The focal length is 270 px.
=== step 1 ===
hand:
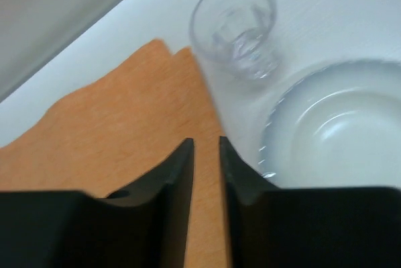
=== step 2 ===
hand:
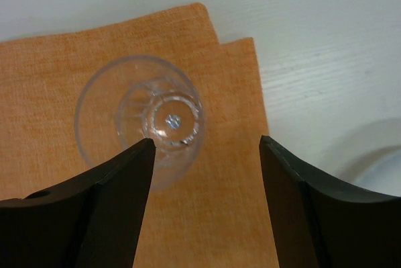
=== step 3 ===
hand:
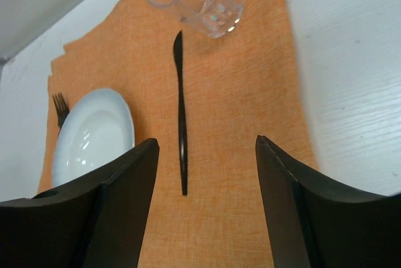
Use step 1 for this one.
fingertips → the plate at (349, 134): 17.5 centimetres
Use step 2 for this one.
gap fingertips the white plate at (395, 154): 18.7 centimetres
